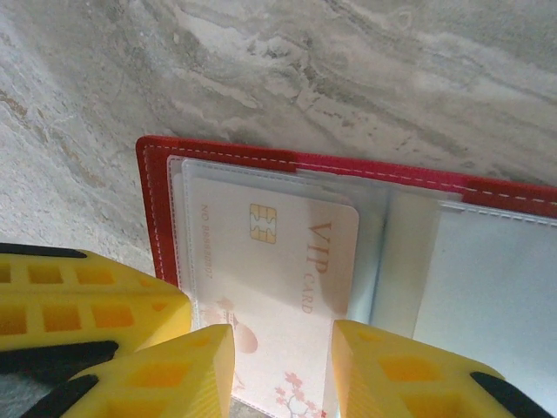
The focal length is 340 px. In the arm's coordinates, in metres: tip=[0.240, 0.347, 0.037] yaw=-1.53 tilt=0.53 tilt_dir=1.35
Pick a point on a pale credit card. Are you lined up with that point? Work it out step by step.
Pale credit card: pixel (287, 252)
Where the gripper would land: (305, 311)
Offset right in the picture ~ -0.005 m
Offset up in the picture ~ 0.018 m
Picture right, in the arm's axes = (cos(yaw), sin(yaw)) = (cos(-1.53), sin(-1.53)) = (0.041, -0.999)
Picture up, in the arm's axes = (-sin(yaw), cos(yaw)) = (0.999, 0.041)
Move = offset right * picture right + offset up * picture up = -0.005 * (0.041, -0.999) + 0.018 * (0.999, 0.041) = (0.018, 0.006) m
New position = tip + move = (0.240, 0.347) + (0.018, 0.006) = (0.258, 0.353) m
Distance to move = sqrt(0.018**2 + 0.006**2) = 0.019 m
Lined up (within 0.02 m)? 0.019 < 0.02, so yes
